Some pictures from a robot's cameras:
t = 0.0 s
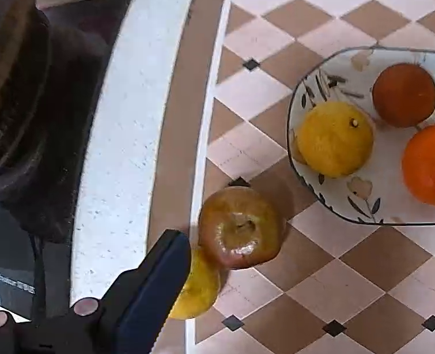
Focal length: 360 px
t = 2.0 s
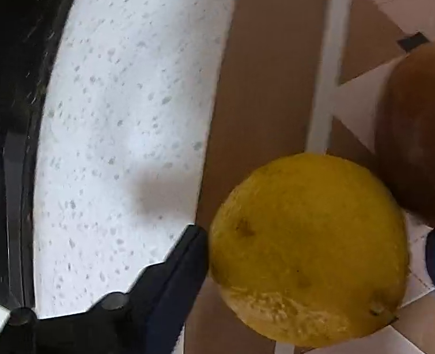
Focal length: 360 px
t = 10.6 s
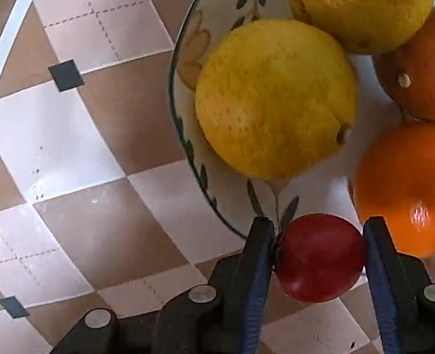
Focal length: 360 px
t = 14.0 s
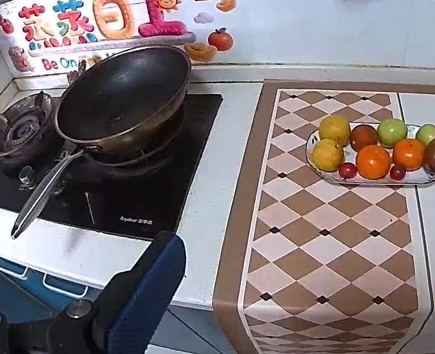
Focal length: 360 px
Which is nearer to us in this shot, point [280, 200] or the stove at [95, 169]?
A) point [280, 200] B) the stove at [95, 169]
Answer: A
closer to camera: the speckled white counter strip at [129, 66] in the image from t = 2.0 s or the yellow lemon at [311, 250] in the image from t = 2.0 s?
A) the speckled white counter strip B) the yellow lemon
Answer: B
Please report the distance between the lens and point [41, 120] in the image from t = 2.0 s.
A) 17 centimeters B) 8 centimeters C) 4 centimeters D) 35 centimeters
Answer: A
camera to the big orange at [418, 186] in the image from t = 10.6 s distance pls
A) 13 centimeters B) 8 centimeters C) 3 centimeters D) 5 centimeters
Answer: A
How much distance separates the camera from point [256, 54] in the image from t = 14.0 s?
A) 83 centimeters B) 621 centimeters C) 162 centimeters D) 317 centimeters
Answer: A
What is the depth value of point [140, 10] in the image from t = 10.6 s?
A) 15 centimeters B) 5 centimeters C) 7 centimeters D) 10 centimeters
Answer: A
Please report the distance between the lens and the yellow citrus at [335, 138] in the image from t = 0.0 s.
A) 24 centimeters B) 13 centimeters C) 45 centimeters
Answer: A
